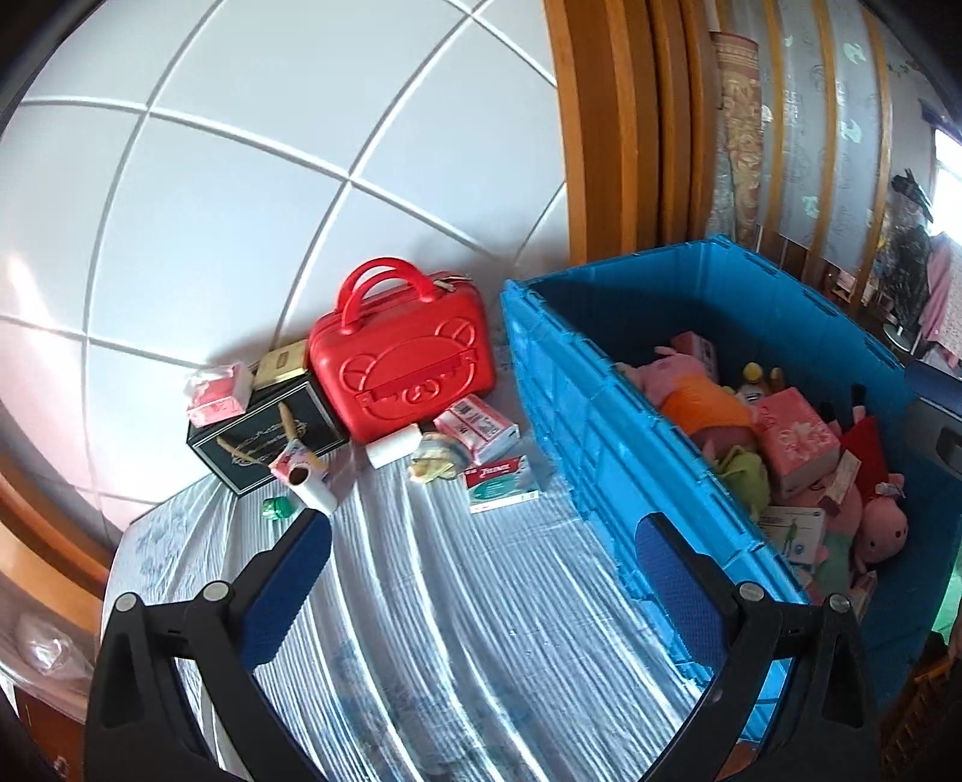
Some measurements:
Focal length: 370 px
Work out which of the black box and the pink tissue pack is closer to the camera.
the pink tissue pack
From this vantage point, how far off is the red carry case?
0.576 m
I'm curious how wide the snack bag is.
0.078 m
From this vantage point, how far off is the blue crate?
0.322 m
